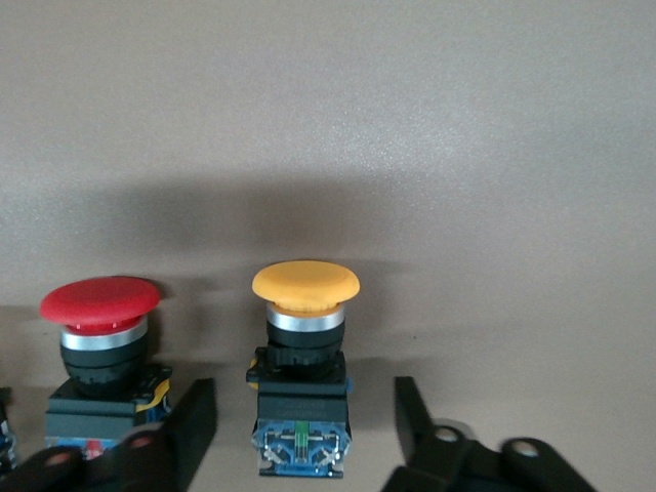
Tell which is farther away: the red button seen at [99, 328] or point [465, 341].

Point [465, 341]

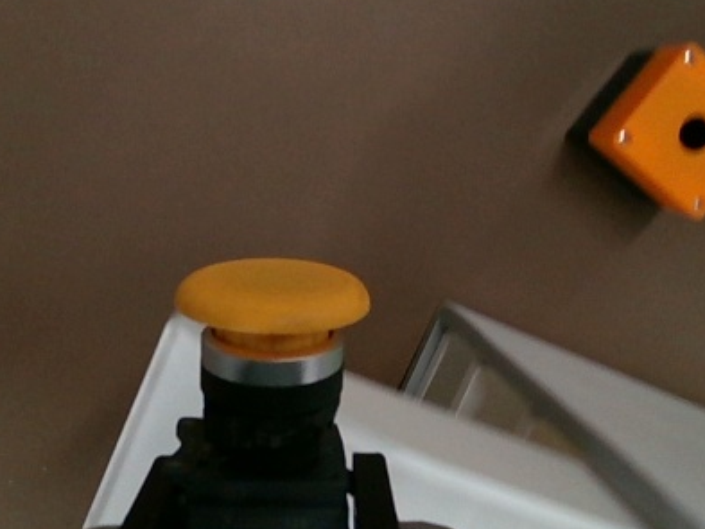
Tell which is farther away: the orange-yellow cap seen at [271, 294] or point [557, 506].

Point [557, 506]

